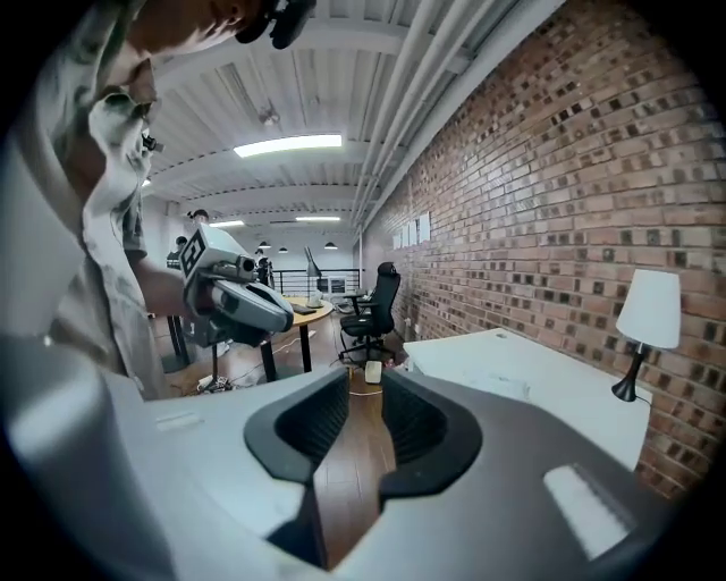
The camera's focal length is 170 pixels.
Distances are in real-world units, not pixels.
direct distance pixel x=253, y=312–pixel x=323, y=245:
496cm
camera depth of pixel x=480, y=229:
92cm
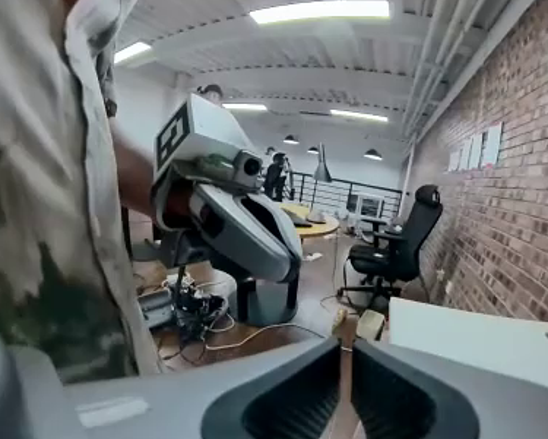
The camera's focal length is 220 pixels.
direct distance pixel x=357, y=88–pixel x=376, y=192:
225cm
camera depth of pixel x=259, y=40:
296cm
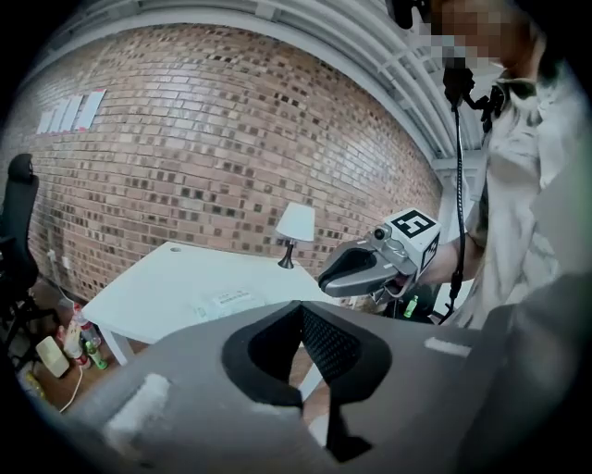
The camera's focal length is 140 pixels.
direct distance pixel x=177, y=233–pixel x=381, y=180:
155cm
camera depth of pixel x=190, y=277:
42cm
